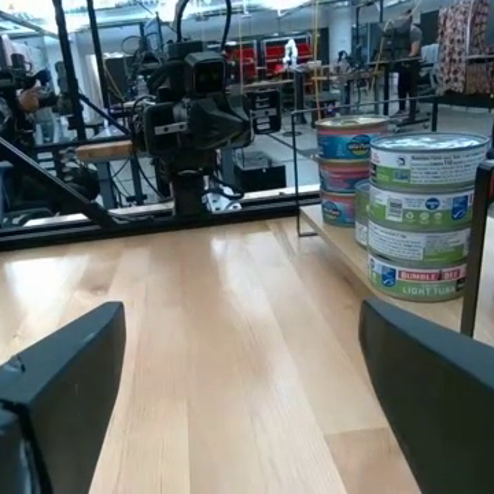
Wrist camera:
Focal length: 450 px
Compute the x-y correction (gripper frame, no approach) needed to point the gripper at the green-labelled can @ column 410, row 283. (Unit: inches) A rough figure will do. right by 7 inches / down by 4 inches
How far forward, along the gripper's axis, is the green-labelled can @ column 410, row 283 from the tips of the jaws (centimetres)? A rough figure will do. 24 centimetres
